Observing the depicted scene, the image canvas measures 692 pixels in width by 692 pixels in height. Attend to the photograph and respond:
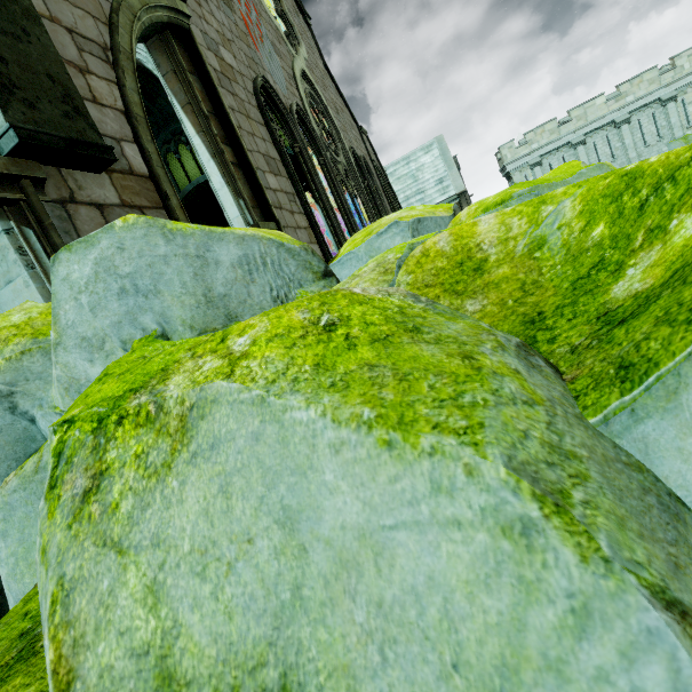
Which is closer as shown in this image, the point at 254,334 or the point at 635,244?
the point at 254,334

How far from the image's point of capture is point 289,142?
10531mm

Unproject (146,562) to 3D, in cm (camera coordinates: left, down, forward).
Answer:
(46, 50, 84)

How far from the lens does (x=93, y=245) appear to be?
250cm

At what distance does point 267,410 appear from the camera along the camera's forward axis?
862mm

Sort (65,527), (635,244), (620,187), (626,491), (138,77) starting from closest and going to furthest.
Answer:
(626,491)
(65,527)
(635,244)
(620,187)
(138,77)

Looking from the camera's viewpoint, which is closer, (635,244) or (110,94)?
(635,244)

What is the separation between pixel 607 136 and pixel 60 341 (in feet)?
132

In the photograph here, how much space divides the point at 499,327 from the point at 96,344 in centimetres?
247

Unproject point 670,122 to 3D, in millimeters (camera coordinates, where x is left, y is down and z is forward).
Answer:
(-25337, -17426, 28625)

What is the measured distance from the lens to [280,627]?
2.43 ft

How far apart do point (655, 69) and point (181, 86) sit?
37.9m

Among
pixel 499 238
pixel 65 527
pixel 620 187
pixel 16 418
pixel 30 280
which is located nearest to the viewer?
pixel 65 527

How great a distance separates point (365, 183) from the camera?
18.6m

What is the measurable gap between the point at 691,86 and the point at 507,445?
42416 millimetres

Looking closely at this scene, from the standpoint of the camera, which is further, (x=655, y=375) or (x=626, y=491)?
(x=655, y=375)

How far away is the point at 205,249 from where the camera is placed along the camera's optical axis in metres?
2.61

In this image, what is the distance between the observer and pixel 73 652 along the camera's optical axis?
0.79m

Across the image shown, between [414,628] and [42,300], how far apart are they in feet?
12.3

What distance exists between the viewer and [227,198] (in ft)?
23.0

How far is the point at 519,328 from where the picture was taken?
1375 mm

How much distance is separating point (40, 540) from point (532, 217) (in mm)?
2118

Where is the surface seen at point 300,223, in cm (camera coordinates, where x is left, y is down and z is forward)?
(109, -292, 869)
